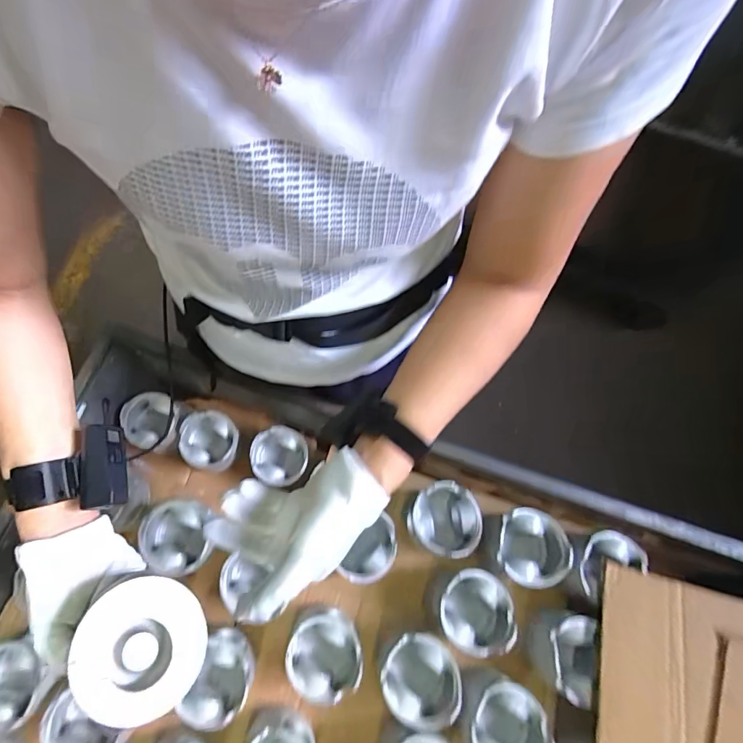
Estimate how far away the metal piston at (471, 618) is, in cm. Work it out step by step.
Endpoints: (476, 568), (476, 658)
Real size ≈ 12.0 cm
Size in the image = 658 - 568 = 90 px
Focal length ≈ 430 px
Distance from the camera = focal length · real size / size in the image = 430 · 12.0 / 90 = 57.3 cm
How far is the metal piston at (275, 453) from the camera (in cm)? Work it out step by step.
Endpoints: (279, 425), (279, 487)
Real size ≈ 10.6 cm
Size in the image = 487 - 425 = 62 px
Distance from the camera = focal length · real size / size in the image = 430 · 10.6 / 62 = 73.5 cm
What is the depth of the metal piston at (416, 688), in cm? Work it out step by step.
Endpoints: (420, 632), (420, 732)
Real size ≈ 12.9 cm
Size in the image = 732 - 632 = 100 px
Distance from the camera = focal length · real size / size in the image = 430 · 12.9 / 100 = 55.5 cm
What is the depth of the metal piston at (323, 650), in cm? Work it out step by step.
Endpoints: (325, 606), (325, 706)
Real size ≈ 12.9 cm
Size in the image = 706 - 606 = 100 px
Distance from the camera = focal length · real size / size in the image = 430 · 12.9 / 100 = 55.5 cm
